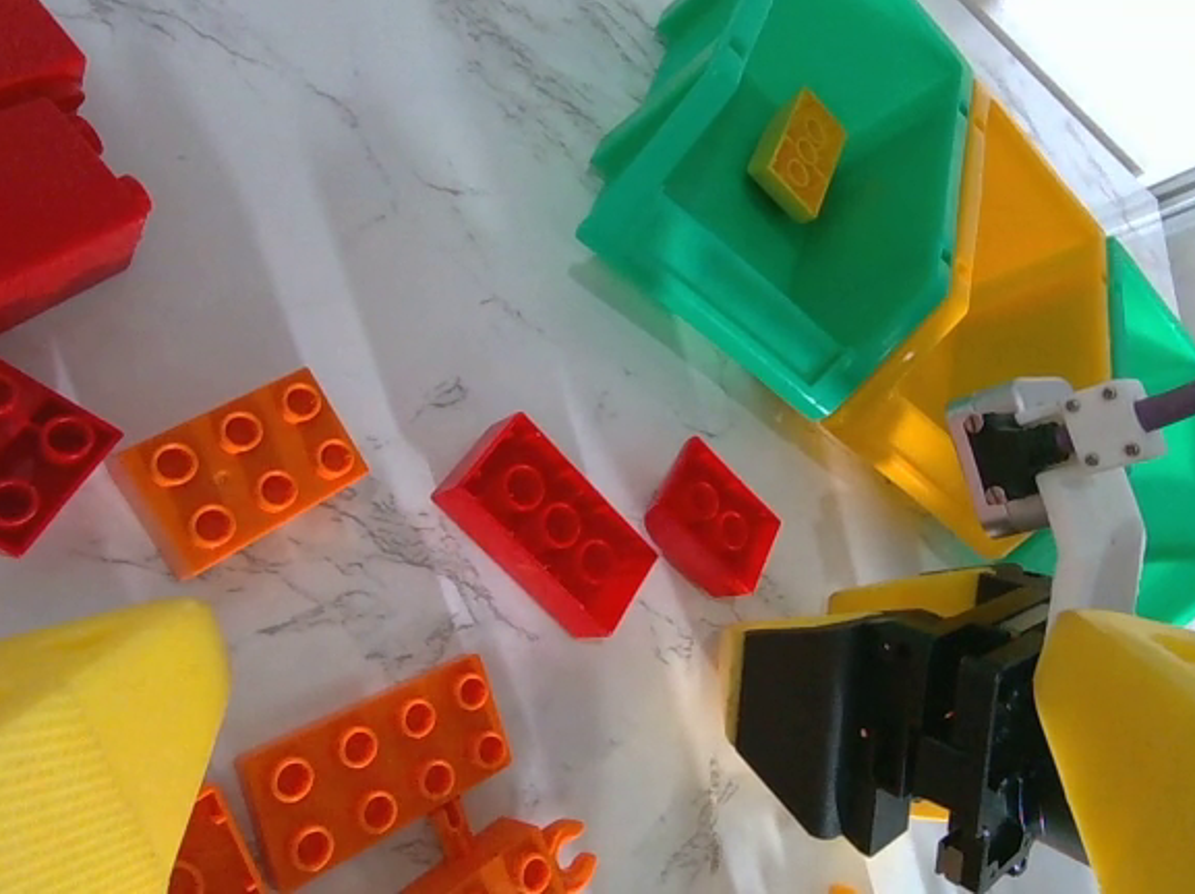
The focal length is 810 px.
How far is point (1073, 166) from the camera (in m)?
0.638
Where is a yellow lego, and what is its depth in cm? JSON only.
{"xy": [802, 143], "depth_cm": 36.1}
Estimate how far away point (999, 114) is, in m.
0.367
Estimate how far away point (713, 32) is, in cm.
29.6
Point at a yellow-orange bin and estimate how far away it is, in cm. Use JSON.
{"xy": [1024, 313], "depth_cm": 41.7}
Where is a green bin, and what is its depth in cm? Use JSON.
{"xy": [899, 85], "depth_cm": 36.7}
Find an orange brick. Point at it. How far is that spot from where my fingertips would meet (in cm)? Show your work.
Where the fingertips would meet: at (630, 646), depth: about 9.5 cm
Orange brick: at (218, 481), depth: about 18.5 cm
Forward = object depth - fingertip depth = 18.5 - 9.5 = 9.0 cm
Right of the fingertips: about -9.4 cm
Down from the fingertips: about -1.0 cm
Total distance = sqrt(forward^2 + right^2 + down^2) = sqrt(9.0^2 + (-9.4)^2 + (-1.0)^2) = 13.1 cm
